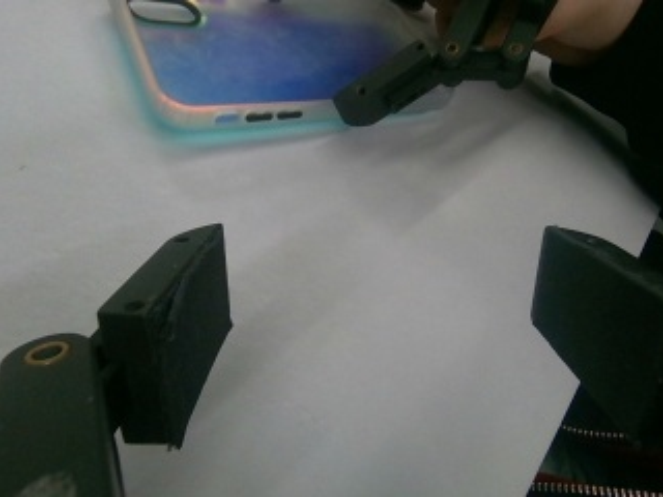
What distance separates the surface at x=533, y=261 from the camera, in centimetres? The camera is 21.4cm from the surface at x=533, y=261.
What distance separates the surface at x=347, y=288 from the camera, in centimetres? The camera is 16.5cm from the surface at x=347, y=288.
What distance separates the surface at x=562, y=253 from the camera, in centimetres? The camera is 9.3cm from the surface at x=562, y=253.
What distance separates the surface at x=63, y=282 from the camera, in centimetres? The camera is 12.7cm from the surface at x=63, y=282.
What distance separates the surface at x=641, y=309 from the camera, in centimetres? The camera is 7.3cm from the surface at x=641, y=309.
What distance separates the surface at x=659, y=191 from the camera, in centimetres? The camera is 29.0cm from the surface at x=659, y=191.
